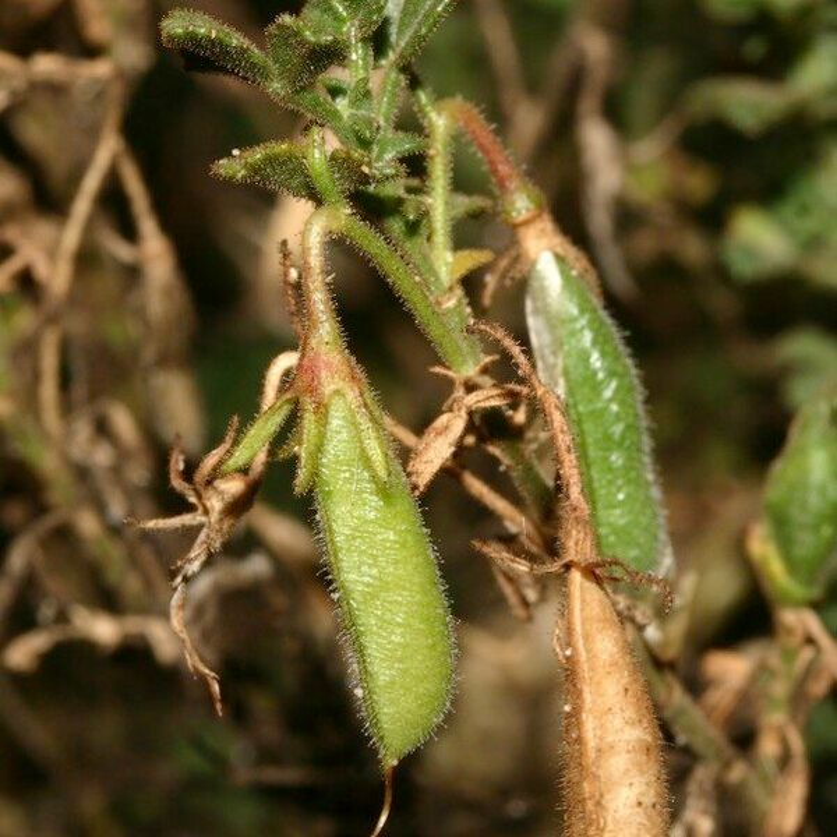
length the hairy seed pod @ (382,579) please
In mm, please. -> about 13 mm
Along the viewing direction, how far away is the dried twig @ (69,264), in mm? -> about 103 mm
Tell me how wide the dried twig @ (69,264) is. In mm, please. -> about 1 mm
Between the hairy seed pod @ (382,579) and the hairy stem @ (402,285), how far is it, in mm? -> about 10 mm
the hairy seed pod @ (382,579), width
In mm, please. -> about 4 mm
